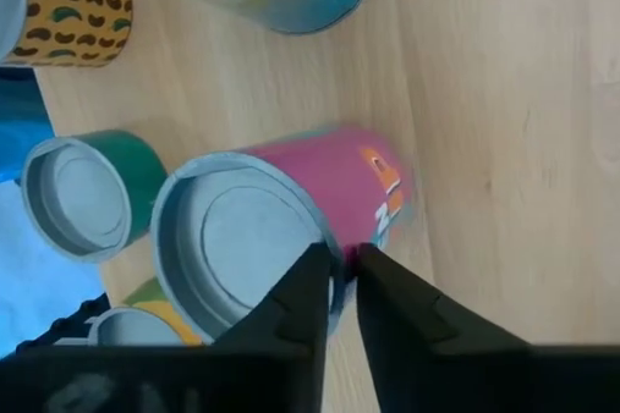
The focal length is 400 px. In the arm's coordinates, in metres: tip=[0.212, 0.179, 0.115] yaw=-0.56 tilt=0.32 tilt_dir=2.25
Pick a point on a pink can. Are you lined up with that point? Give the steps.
Pink can: pixel (313, 187)
Where the gripper would land: (348, 257)
Gap right in the image ~ -0.009 m
Gap up in the image ~ 0.020 m
Image right, in the arm's axes = (cos(yaw), sin(yaw)) = (cos(-0.56), sin(-0.56)) = (0.847, -0.531)
Image up, in the arm's axes = (-sin(yaw), cos(yaw)) = (0.531, 0.847)
Move = gap right * image right + gap up * image up = -0.009 * (0.847, -0.531) + 0.020 * (0.531, 0.847) = (0.003, 0.022) m
New position = tip + move = (0.212, 0.179) + (0.003, 0.022) = (0.215, 0.201) m
Length of the move = sqrt(0.003**2 + 0.022**2) = 0.022 m
Lined up (within 0.02 m)? 0.022 >= 0.02, so no
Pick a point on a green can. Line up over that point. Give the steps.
Green can: pixel (93, 179)
Where the gripper would land: (348, 257)
Gap right in the image ~ -0.140 m
Gap up in the image ~ 0.002 m
Image right, in the arm's axes = (cos(yaw), sin(yaw)) = (cos(-0.56), sin(-0.56)) = (0.847, -0.531)
Image up, in the arm's axes = (-sin(yaw), cos(yaw)) = (0.531, 0.847)
Move = gap right * image right + gap up * image up = -0.140 * (0.847, -0.531) + 0.002 * (0.531, 0.847) = (-0.118, 0.076) m
New position = tip + move = (0.212, 0.179) + (-0.118, 0.076) = (0.094, 0.255) m
Length of the move = sqrt((-0.118)**2 + 0.076**2) = 0.140 m
Lined up before moving (within 0.02 m)? 0.140 >= 0.02, so no
